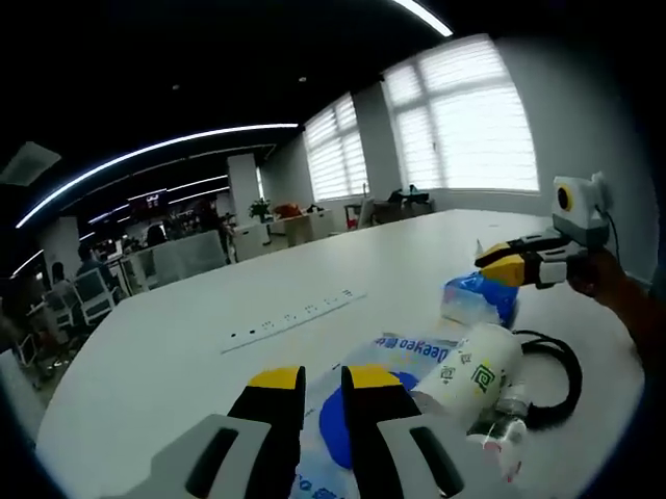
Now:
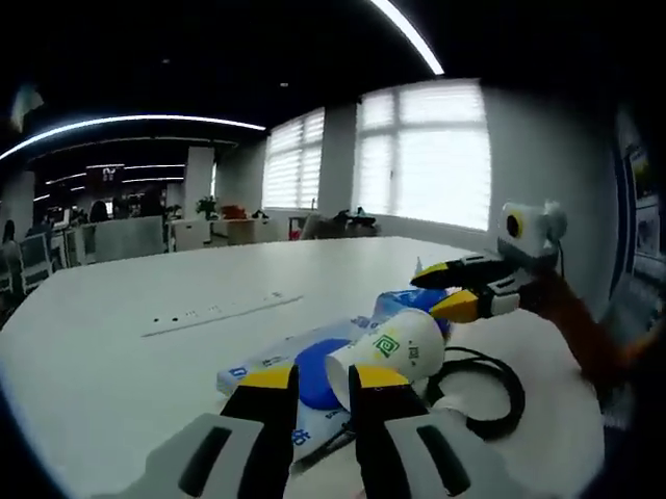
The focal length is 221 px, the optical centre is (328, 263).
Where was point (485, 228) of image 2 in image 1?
[537, 187]
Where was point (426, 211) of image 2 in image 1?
[476, 178]
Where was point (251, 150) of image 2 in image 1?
[290, 147]
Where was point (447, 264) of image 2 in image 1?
[509, 243]
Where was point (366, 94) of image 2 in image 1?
[387, 69]
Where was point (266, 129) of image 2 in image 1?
[299, 125]
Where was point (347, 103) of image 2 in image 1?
[370, 83]
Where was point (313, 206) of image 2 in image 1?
[365, 190]
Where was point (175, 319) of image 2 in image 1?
[252, 332]
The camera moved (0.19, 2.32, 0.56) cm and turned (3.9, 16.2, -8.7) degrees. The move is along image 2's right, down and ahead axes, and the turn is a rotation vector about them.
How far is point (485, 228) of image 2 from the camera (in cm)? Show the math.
Same point in image 1: (537, 187)
Lens distortion: too large to triangulate
Depth by eye ≈ 175.2 cm
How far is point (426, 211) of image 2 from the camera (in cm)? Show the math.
Same point in image 1: (476, 178)
Lens distortion: too large to triangulate
Depth by eye ≈ 223.4 cm
